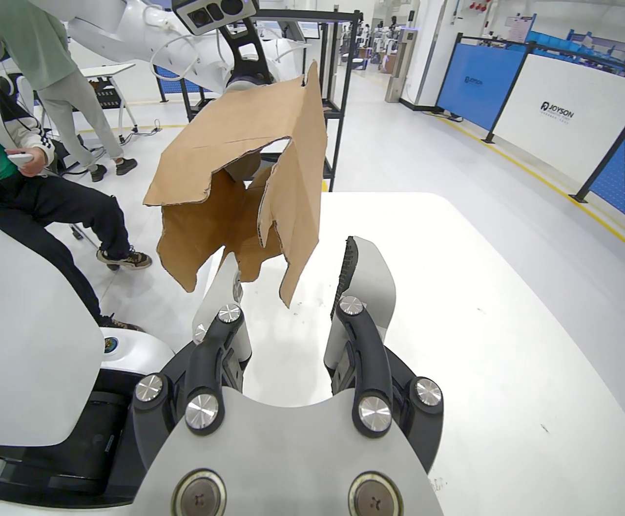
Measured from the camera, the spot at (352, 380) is 71 millimeters away.
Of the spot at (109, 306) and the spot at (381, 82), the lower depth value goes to the spot at (109, 306).
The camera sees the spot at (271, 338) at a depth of 343 millimeters.
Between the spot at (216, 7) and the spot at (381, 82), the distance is 5707 millimeters.
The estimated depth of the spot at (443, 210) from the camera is 578 millimeters.
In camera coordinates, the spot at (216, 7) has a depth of 175 millimeters.
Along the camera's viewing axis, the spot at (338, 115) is 1148 millimeters out.
